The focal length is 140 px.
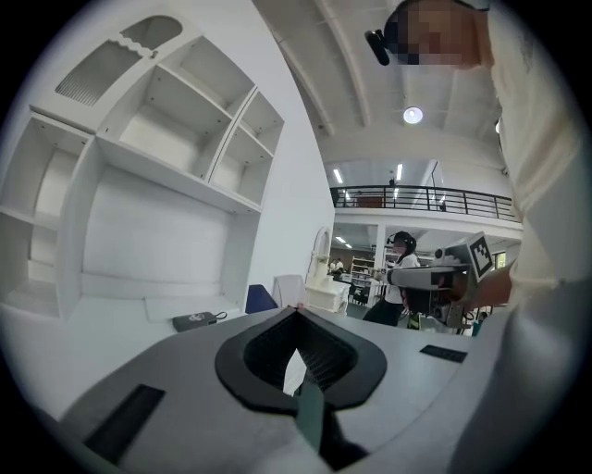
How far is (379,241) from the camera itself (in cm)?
367.7

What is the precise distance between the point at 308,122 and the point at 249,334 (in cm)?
211.3

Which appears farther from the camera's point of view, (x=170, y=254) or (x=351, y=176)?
(x=351, y=176)

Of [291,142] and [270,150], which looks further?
[291,142]

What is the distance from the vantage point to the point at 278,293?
1.163 meters

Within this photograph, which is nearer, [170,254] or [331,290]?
[170,254]

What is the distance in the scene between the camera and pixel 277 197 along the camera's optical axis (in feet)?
3.782

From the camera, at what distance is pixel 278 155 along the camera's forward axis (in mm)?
1102

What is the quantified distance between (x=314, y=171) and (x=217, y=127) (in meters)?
1.444

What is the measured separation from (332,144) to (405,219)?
3957 millimetres

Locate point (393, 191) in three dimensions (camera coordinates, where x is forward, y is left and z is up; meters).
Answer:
(3.926, -3.207, 1.492)

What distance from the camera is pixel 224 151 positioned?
47.2 cm

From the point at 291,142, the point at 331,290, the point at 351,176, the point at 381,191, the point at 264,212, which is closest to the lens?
the point at 264,212

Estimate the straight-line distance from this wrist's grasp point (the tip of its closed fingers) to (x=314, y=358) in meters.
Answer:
0.045

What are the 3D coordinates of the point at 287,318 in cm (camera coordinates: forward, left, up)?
(8.9, 0.6, -5.7)

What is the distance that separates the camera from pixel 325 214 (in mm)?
2204

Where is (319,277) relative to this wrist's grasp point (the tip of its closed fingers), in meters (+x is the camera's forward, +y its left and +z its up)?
(1.742, -0.313, -0.508)

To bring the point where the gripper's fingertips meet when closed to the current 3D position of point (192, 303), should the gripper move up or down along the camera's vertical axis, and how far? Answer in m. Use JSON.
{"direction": "down", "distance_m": 0.265}

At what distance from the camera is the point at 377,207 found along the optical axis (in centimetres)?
409.6

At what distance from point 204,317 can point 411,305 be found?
2.050 feet

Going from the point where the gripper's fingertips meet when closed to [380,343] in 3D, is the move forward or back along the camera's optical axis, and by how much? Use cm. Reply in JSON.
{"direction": "back", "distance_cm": 6.1}

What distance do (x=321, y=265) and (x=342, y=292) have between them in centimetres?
46.0

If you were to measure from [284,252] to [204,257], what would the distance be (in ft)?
2.443

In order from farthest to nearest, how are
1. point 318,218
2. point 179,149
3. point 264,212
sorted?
point 318,218 > point 264,212 > point 179,149

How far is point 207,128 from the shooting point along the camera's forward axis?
50.2cm

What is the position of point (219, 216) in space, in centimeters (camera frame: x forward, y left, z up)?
(73.8, 43.9, 11.6)

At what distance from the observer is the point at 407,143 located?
3.730 metres
